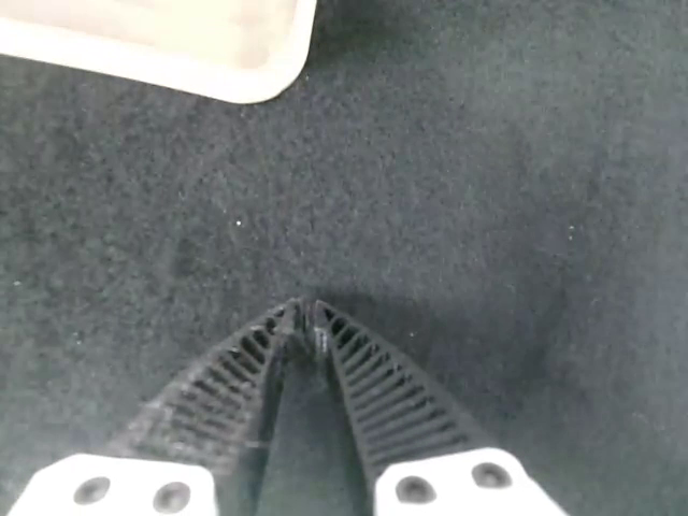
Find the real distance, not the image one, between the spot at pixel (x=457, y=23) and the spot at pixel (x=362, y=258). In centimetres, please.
6.9

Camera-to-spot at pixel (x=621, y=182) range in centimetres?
13.9

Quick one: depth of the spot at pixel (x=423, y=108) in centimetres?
13.1

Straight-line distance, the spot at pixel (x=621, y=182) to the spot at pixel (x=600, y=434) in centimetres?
7.3

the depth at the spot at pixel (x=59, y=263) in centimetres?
12.3

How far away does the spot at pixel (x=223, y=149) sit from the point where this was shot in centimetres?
12.4

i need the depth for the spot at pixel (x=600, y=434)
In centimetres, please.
14.1

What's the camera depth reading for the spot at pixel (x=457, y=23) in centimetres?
13.3

